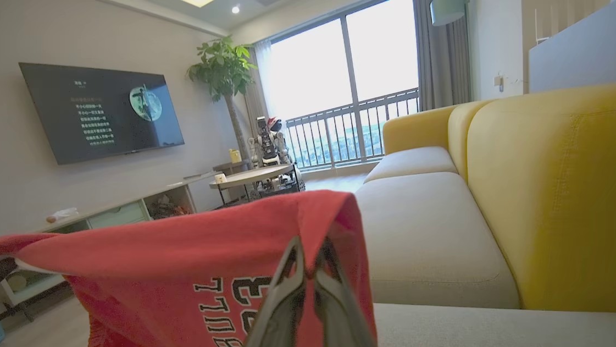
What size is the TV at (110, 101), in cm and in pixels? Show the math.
True size ≈ 104.6 cm
Opposite edges: (38, 114), (168, 92)
Size in the image = √((168 - 38)² + (114 - 92)²) = 132 px
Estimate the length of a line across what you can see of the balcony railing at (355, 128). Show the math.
True size ≈ 72.5 cm
Opposite edges: (349, 104), (363, 161)
Size in the image = √((363 - 349)² + (161 - 104)²) = 59 px
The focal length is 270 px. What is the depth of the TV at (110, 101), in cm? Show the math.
Distance = focal length · true size / size in the image = 270 · 104.6 / 132 = 214.0 cm
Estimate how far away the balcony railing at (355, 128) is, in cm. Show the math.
Distance = focal length · true size / size in the image = 270 · 72.5 / 59 = 331.8 cm
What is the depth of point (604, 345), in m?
0.316
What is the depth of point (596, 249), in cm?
40.0
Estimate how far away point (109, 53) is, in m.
2.211
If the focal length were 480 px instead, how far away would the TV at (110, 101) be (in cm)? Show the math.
Distance = focal length · true size / size in the image = 480 · 104.6 / 132 = 380.4 cm
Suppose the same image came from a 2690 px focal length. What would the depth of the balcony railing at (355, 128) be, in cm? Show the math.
Distance = focal length · true size / size in the image = 2690 · 72.5 / 59 = 3305.5 cm
